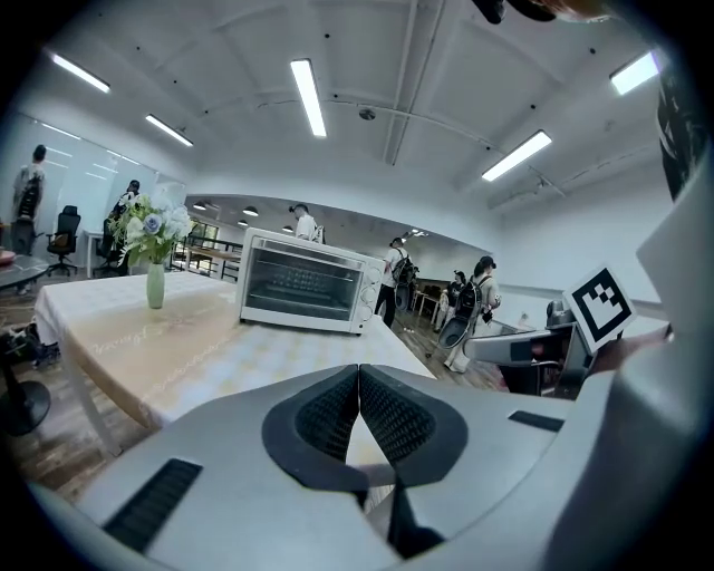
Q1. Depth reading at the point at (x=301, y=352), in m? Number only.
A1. 0.40

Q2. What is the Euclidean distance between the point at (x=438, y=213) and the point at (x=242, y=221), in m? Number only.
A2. 5.24

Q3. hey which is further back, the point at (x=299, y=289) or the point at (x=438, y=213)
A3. point at (x=438, y=213)

